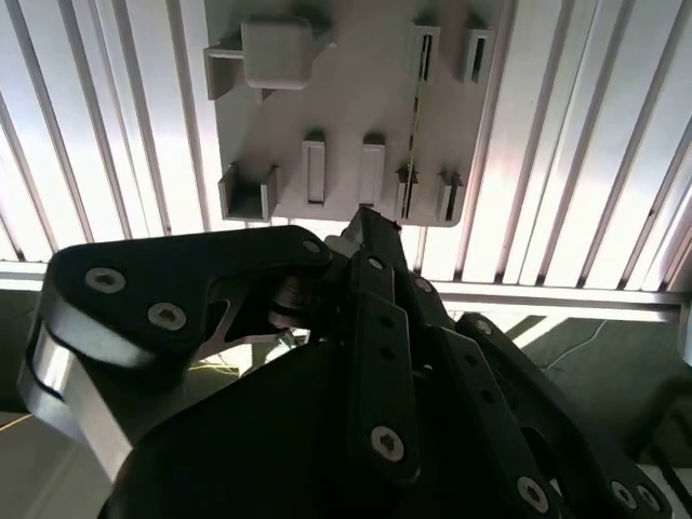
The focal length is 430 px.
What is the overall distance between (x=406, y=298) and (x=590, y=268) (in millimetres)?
354

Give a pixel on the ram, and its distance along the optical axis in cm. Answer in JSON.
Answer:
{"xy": [416, 108], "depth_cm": 32.2}

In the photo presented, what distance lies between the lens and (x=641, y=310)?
1.387 ft

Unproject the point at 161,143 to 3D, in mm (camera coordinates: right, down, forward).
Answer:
(-154, -95, 359)

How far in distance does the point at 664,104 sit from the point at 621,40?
64mm

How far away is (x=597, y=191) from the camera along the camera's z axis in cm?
36.2

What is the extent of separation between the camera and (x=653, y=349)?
1.544 meters

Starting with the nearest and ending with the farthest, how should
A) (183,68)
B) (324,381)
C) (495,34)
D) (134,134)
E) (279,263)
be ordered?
(324,381)
(279,263)
(495,34)
(183,68)
(134,134)

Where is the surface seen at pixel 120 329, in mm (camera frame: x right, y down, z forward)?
(-36, 12, 69)

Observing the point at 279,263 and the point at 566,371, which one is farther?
the point at 566,371

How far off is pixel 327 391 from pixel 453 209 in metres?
0.290

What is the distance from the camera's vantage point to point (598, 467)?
0.280ft

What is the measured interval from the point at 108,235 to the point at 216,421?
1.329 feet

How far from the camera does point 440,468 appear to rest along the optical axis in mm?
76

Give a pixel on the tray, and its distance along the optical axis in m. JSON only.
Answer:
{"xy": [346, 97], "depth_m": 0.326}

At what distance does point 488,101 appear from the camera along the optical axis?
328 millimetres

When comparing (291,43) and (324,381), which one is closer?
(324,381)

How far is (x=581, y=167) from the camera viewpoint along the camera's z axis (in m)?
0.352

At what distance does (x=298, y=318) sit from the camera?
113mm
